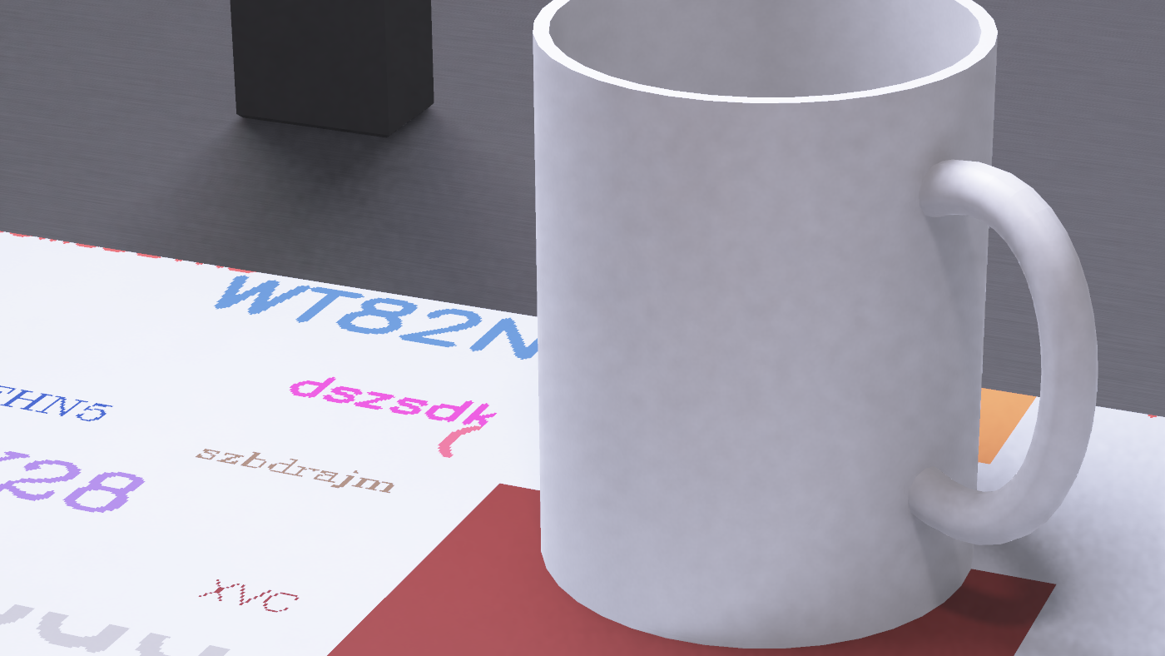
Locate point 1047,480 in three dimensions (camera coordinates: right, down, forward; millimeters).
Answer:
(84, 27, 564)

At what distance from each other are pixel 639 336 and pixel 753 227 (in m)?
0.032

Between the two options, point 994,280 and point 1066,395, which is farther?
point 994,280

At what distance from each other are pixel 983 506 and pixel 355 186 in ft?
6.547

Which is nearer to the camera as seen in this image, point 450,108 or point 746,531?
point 746,531

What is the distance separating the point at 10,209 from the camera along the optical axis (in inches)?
98.82

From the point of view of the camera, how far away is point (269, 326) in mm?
736

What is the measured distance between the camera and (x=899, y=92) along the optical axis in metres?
0.555

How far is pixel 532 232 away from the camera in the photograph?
245.4 cm

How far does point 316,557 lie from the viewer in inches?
24.75

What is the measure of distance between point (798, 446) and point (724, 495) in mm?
17

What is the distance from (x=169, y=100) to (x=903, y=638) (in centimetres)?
221.0

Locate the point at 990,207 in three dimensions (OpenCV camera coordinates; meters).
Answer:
(0.072, -0.021, 0.554)

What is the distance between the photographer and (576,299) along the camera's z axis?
0.585 m

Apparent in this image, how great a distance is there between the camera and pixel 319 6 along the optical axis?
8.627 ft

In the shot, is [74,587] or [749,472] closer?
[749,472]

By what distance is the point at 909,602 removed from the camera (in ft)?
1.968
